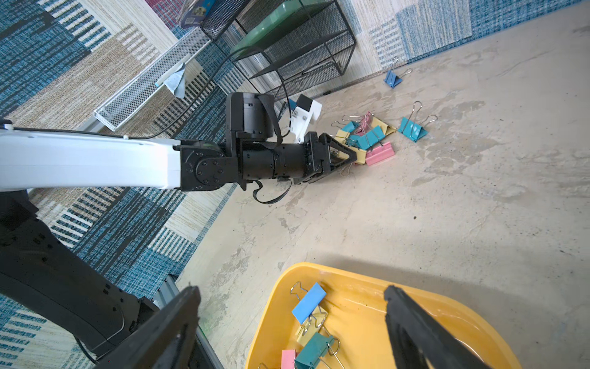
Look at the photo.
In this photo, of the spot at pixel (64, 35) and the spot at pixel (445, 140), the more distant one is the spot at pixel (64, 35).
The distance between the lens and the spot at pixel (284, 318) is 0.294 m.
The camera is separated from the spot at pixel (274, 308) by 0.287 m.
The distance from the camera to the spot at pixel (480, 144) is 0.299 m.
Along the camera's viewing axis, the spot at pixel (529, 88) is 0.302 m out.
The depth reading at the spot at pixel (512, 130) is 0.283 m.
